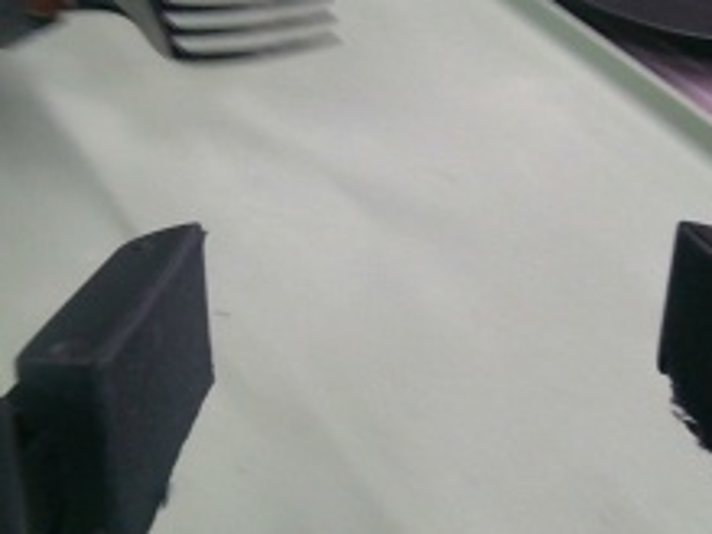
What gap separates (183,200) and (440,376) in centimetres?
11.6

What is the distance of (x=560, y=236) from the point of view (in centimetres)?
24.3

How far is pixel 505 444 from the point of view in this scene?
0.205 metres

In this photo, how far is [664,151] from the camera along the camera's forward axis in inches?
10.25

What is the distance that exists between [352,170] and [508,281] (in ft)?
0.240

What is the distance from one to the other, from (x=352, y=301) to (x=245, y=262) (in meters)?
0.041

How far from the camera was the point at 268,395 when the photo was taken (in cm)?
21.8

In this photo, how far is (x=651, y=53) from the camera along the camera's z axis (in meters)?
0.294

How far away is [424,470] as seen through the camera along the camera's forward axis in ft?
0.663

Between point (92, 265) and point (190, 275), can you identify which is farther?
point (92, 265)

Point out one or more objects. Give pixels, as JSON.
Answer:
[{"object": "fork", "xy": [222, 11]}]

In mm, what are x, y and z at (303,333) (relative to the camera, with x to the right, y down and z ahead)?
(-16, 21, 229)

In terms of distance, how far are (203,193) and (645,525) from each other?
0.181m

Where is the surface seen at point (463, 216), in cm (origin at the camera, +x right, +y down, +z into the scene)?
(3.8, -1.8, 25.1)

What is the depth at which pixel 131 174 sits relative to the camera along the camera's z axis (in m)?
0.271

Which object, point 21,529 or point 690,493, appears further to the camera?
point 690,493

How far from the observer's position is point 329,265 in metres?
0.243

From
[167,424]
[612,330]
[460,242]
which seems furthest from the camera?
[460,242]
